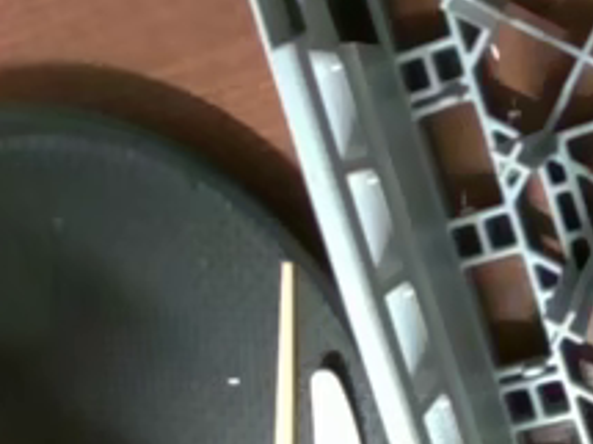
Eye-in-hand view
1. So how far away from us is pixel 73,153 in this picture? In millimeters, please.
413
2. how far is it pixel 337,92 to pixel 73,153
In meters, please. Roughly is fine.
0.17
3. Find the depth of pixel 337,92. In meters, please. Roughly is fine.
0.29
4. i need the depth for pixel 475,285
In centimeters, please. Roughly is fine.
34
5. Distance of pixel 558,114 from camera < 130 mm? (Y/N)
N.
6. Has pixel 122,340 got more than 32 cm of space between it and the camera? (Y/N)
Y.
